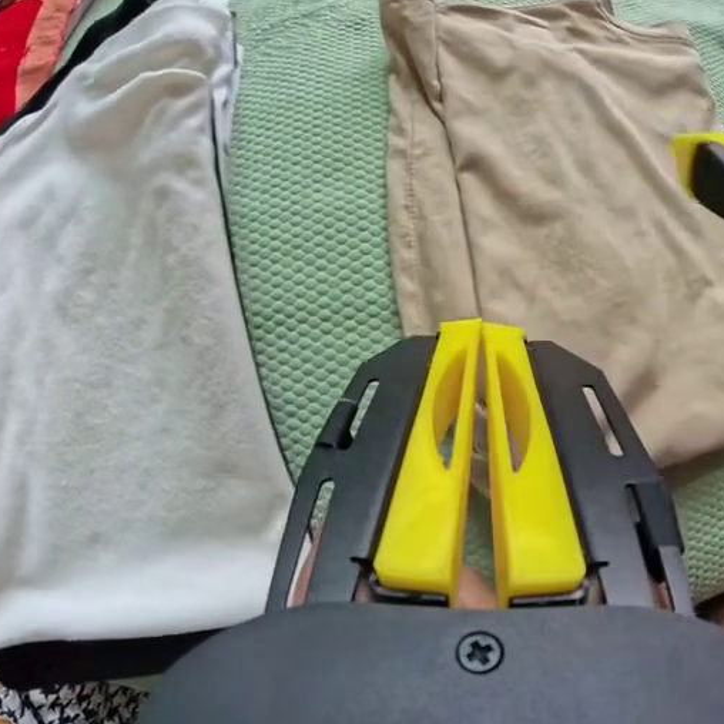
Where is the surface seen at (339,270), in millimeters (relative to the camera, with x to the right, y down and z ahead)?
(-17, -62, 274)

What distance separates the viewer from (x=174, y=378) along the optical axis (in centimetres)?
21.1

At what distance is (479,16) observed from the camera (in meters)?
0.265

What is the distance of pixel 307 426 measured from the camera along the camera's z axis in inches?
10.52

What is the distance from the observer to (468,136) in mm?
257

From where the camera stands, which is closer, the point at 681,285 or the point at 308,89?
the point at 681,285

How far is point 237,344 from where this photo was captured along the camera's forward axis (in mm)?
210

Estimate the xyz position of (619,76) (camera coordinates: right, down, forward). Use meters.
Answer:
(0.214, -0.268, 0.254)

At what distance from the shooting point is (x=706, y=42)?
0.265 metres

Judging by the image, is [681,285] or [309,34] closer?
[681,285]

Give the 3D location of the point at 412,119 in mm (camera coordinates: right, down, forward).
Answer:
(28, -184, 272)

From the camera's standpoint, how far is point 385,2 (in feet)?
0.853

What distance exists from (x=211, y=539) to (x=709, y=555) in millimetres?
355

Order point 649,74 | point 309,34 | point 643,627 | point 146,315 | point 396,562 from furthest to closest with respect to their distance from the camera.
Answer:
point 309,34, point 649,74, point 146,315, point 396,562, point 643,627

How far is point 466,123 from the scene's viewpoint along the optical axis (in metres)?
0.258

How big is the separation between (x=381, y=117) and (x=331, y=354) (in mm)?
193

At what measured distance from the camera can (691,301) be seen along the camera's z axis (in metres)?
0.224

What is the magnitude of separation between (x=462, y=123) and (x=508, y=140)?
37 millimetres

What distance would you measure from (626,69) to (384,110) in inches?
9.23

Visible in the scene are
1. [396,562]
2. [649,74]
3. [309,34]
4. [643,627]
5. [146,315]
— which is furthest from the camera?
[309,34]

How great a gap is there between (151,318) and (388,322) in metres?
0.145

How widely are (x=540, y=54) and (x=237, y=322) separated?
1.025 feet

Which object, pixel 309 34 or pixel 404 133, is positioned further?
pixel 309 34
